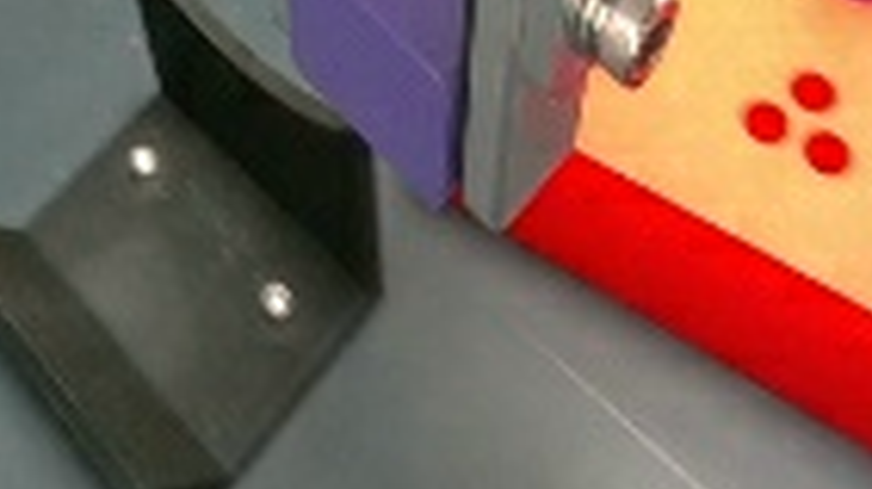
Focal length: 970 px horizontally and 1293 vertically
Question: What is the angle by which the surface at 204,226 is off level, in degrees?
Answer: 0°.

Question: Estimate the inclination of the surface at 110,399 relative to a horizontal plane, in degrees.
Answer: 50°.

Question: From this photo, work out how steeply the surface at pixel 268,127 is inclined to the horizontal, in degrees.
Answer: 90°.

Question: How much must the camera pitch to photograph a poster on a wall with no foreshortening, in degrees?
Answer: 53°.

